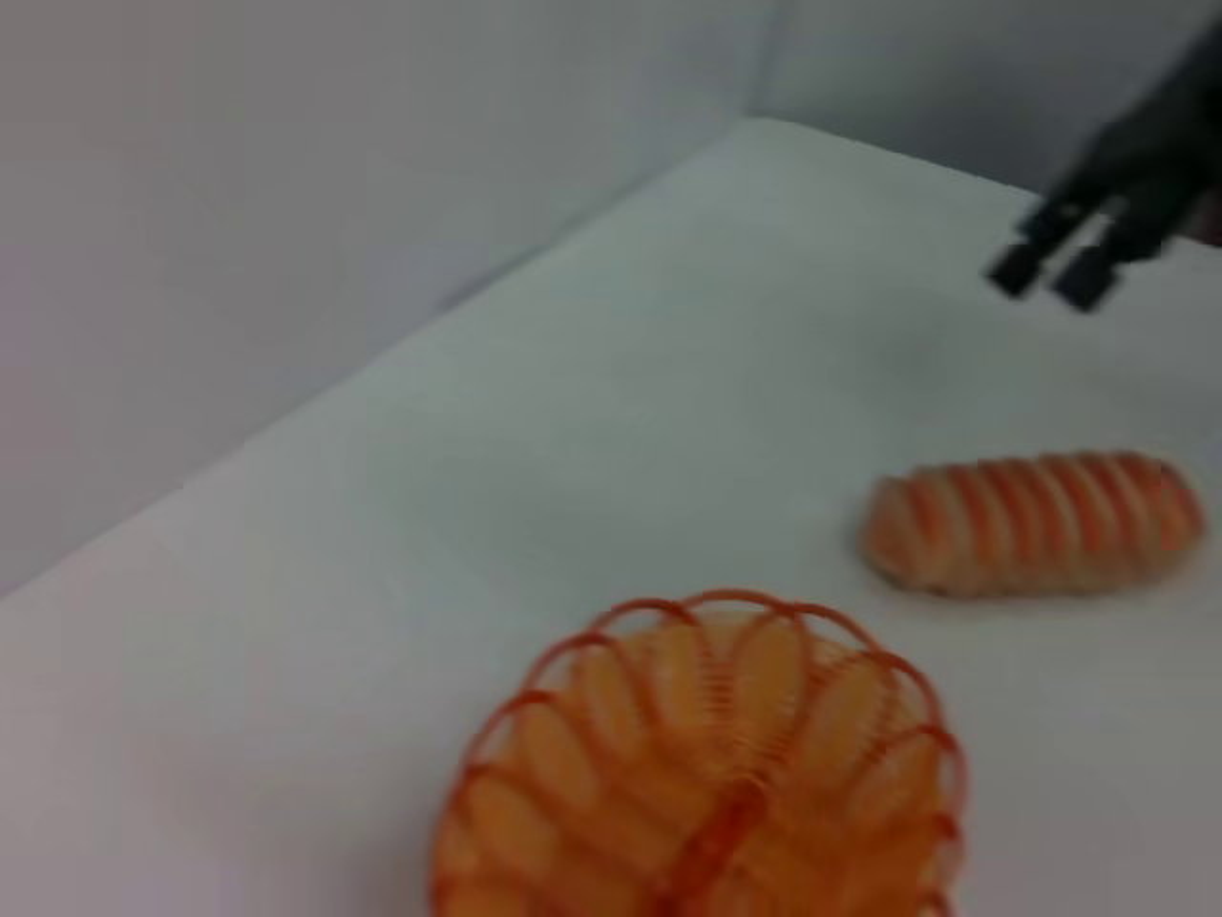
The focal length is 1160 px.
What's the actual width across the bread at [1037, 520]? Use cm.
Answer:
5.5 centimetres.
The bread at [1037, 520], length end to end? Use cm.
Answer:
13.4 centimetres.
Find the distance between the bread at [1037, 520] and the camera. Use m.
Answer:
0.439 metres.
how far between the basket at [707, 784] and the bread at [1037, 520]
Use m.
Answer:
0.169 metres.
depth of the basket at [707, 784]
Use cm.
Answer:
36.7 centimetres.
